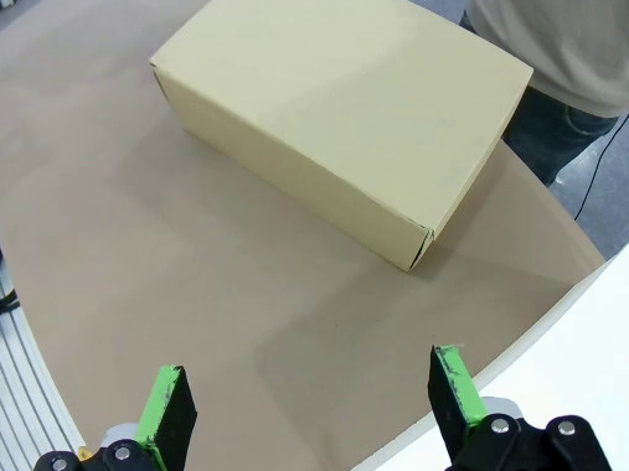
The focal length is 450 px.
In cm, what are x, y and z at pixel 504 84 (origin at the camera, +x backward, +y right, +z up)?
(-38.3, 17.9, 14.4)

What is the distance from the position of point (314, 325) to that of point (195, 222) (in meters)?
0.175

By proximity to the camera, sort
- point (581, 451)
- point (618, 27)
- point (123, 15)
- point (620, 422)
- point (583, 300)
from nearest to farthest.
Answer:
1. point (581, 451)
2. point (583, 300)
3. point (620, 422)
4. point (618, 27)
5. point (123, 15)

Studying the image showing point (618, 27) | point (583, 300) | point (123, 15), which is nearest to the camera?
point (583, 300)

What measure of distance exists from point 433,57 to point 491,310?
26.1cm

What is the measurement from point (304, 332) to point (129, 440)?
0.352 meters

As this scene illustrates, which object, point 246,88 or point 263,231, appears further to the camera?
point 263,231

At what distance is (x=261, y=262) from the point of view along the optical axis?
1.537ft

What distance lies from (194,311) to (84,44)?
48.7 cm

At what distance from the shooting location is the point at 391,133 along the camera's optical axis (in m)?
0.373

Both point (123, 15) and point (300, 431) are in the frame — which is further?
point (123, 15)

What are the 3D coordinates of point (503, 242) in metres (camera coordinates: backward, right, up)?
(-0.462, 0.206, -0.007)

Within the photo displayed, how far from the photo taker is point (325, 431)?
406mm

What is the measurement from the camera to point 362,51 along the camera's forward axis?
15.95 inches

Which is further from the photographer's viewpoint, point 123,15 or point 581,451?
point 123,15

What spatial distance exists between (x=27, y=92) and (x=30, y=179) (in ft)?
0.578

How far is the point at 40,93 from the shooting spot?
22.98 inches

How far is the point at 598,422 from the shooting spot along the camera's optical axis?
0.370 metres

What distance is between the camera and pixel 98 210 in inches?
19.79

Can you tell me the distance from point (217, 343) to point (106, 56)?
0.469 metres

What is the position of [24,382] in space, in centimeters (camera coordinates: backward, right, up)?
(-56.2, -44.7, -22.3)

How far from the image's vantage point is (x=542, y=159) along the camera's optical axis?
0.774 m

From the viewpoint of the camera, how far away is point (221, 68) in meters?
0.412
